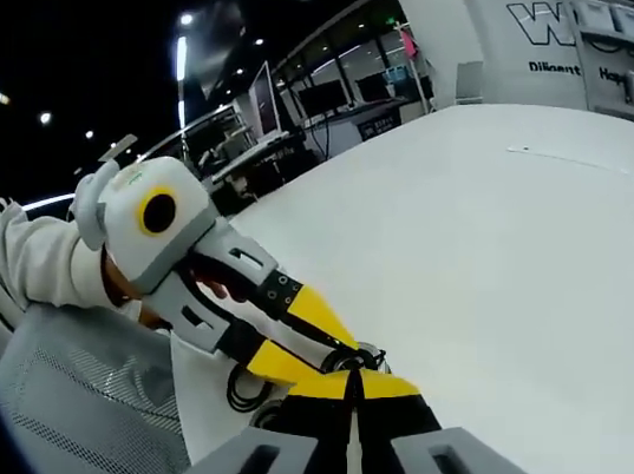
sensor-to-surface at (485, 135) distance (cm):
42
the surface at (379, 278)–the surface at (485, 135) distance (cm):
45
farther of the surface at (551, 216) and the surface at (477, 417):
surface at (551, 216)
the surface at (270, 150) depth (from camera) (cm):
73
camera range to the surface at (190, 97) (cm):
388
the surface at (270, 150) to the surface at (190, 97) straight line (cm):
464
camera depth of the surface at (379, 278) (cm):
21
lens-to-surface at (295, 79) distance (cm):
437
